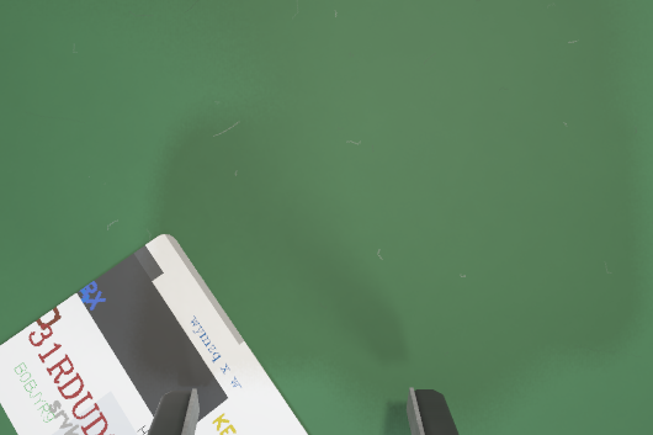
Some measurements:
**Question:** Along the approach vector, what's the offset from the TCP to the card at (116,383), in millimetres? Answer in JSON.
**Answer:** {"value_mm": 6}

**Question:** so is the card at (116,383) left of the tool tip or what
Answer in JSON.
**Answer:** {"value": true}

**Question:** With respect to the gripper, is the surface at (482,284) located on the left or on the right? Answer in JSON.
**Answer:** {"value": "right"}

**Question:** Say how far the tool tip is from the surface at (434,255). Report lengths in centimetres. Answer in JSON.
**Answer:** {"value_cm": 4.9}

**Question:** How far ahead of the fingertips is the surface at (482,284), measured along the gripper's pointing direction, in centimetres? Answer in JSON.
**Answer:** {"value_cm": 2.4}

